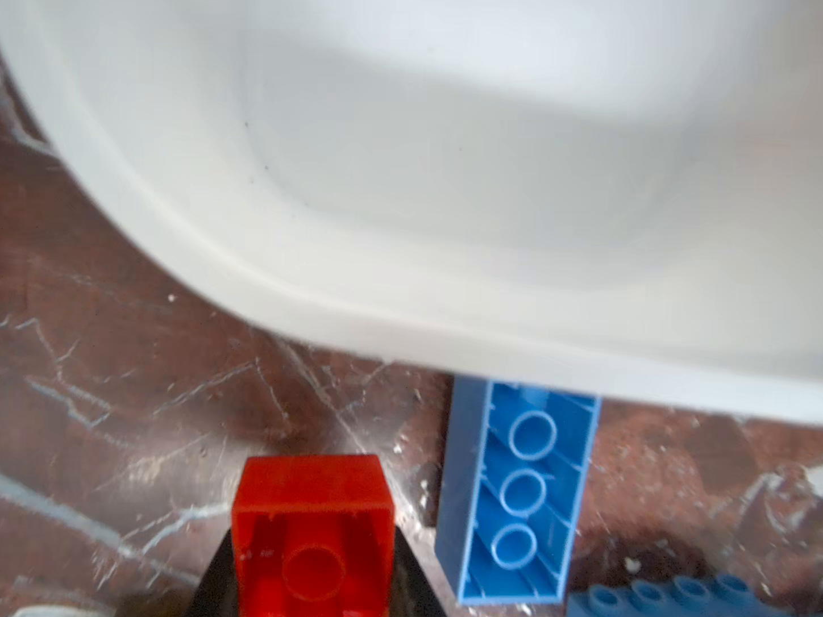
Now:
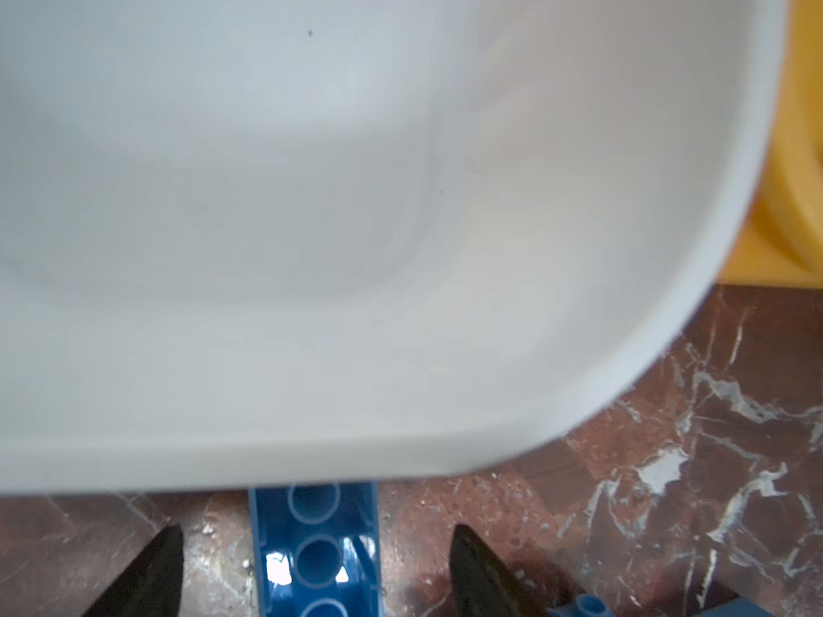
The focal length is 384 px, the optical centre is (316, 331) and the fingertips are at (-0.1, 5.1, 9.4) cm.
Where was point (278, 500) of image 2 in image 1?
[499, 432]
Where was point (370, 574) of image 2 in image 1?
[565, 512]
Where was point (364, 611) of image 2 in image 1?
[544, 542]
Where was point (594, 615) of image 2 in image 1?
[736, 592]
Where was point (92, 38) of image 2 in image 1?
out of view
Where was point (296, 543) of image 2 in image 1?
[507, 473]
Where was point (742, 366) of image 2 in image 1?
out of view
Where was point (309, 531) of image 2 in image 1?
[520, 464]
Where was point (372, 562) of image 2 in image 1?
[571, 502]
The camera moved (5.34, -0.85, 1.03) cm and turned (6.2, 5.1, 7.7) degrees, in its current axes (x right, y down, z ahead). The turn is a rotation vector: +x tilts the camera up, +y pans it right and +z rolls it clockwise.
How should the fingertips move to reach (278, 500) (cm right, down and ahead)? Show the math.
In image 1: (499, 432)
Lens distortion: small
Corrected for the turn = (499, 432) rotated by (-6.2, -5.1, -7.7) degrees = (478, 449)
Parallax in x = 478 - 278 = 200 px
Pixels from centre = 478 - 316 = 162 px
Depth = (focal length * move right - pixels from centre * move ahead) / parallax = (384 * 5.34 - 162 * 1.03) / 200 = (2050.56 - 166.86) / 200 = 1883.7 / 200 = 9.4 cm
Right of the camera ≈ -0.9 cm
Down from the camera ≈ 3.9 cm
Offset = (right, down, depth) - fingertips = (-0.9, 3.9, 9.4) - (-0.1, 5.1, 9.4) = (-0.8, -1.2, 0.0) cm
Would the fingertips close on that exact spot? maybe
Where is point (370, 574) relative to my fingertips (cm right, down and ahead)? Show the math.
In image 1: (565, 512)
Lens distortion: small
Corrected for the turn = (565, 512) rotated by (-6.2, -5.1, -7.7) degrees = (555, 520)
Parallax in x = 555 - 370 = 185 px
Pixels from centre = 555 - 316 = 239 px
Depth = (focal length * move right - pixels from centre * move ahead) / parallax = (384 * 5.34 - 239 * 1.03) / 185 = (2050.56 - 246.17) / 185 = 1804.39 / 185 = 9.8 cm
Right of the camera ≈ 1.4 cm
Down from the camera ≈ 5.8 cm
Offset = (right, down, depth) - fingertips = (1.4, 5.8, 9.8) - (-0.1, 5.1, 9.4) = (1.5, 0.7, 0.4) cm
Would the fingertips close on that exact spot? yes
